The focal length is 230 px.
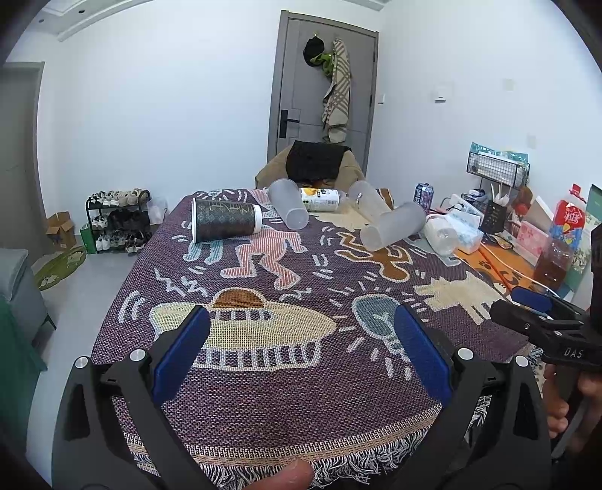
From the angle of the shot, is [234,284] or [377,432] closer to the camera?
[377,432]

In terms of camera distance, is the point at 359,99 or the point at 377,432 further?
the point at 359,99

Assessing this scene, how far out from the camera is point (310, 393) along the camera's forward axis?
187mm

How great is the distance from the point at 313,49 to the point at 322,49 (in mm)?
79

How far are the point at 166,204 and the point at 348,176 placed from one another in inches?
60.12

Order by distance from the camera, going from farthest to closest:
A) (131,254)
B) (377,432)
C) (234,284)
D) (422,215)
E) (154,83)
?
(131,254), (154,83), (422,215), (234,284), (377,432)

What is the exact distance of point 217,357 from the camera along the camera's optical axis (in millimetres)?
211

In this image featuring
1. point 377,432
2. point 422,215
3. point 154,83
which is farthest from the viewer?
point 154,83

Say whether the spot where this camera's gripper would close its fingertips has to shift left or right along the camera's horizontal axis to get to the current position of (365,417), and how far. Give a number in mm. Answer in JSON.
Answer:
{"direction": "right", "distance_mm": 60}

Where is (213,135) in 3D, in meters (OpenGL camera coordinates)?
(-0.680, 0.834, -1.590)

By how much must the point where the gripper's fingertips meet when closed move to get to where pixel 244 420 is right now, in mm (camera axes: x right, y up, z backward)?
(-49, -120, -24)

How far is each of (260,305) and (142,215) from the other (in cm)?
177.6

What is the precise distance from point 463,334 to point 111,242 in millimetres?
2261

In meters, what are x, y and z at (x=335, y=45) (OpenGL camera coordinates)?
(0.285, 1.598, -1.365)

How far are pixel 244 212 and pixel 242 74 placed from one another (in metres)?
1.613

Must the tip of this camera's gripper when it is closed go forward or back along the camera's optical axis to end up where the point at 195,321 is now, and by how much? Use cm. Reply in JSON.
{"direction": "back", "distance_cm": 3.7}

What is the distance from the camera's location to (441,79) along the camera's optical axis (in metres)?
0.934

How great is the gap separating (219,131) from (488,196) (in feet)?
5.869

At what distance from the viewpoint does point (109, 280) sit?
1274 mm

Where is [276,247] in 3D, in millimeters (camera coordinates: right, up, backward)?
(-46, -10, -439)

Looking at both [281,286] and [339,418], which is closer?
[339,418]

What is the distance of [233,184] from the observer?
181.2cm

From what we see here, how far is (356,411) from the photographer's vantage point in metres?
0.169

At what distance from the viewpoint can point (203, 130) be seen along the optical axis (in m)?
1.548

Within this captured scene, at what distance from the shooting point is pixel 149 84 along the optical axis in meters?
1.222

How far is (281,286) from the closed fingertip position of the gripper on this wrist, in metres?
0.207

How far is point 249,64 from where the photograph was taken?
4.531ft
